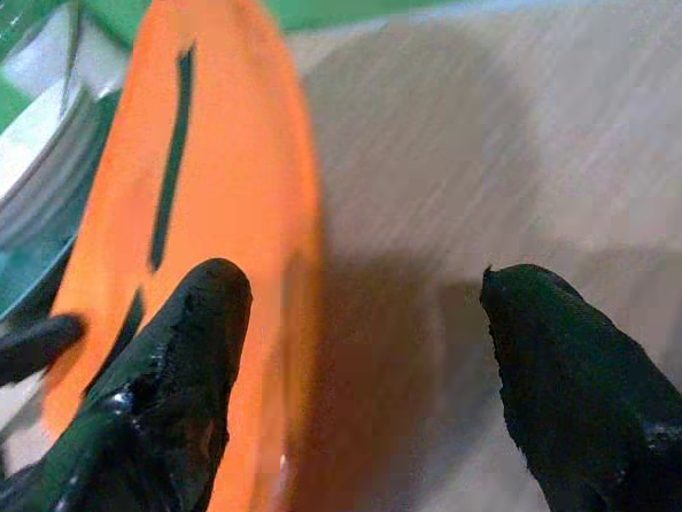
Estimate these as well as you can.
Prompt: Which would the camera see as farther away: the spot at column 376, row 52 or the spot at column 650, row 439?
[A] the spot at column 376, row 52 [B] the spot at column 650, row 439
Response: [A] the spot at column 376, row 52

Prompt: Estimate, in the real 3D scene, the distance from the spot at column 572, row 371 to the spot at column 76, row 339.
[A] 39.2 cm [B] 25.4 cm
Response: [B] 25.4 cm

Prompt: What is the depth value of the spot at column 572, row 371?
[A] 3.1 cm [B] 0.7 cm [C] 1.4 cm [D] 6.8 cm
Response: [D] 6.8 cm

Prompt: So is the spot at column 533, row 60 further from the camera than 10 cm, would you say?
[A] Yes [B] No
Response: [A] Yes

